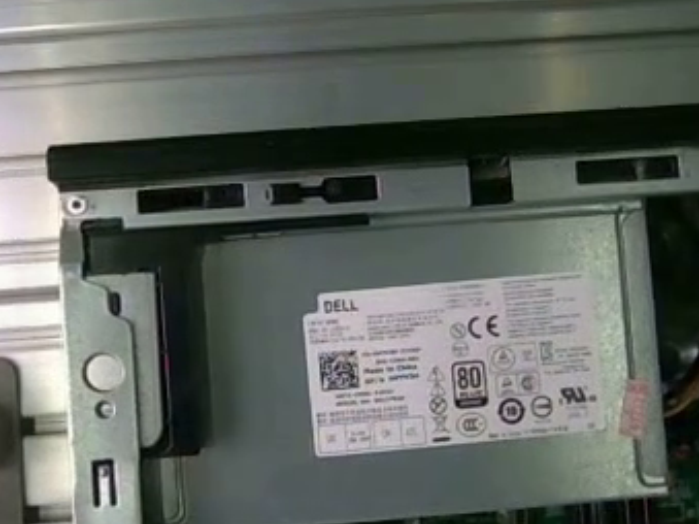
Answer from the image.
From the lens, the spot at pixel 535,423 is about 22.0 cm away.
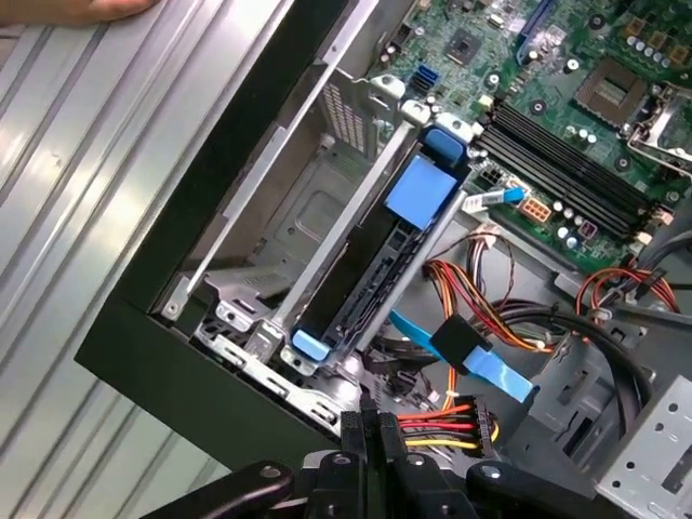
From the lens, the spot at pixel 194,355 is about 17.8 cm away.
